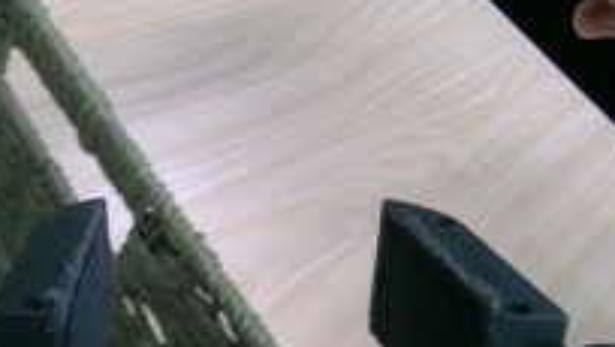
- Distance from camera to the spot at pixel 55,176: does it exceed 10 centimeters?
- Yes
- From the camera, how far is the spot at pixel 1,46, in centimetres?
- 21.0 centimeters
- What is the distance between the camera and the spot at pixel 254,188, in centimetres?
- 35.9 centimeters
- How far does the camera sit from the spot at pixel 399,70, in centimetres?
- 49.8 centimeters
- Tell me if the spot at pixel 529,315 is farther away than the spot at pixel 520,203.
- No
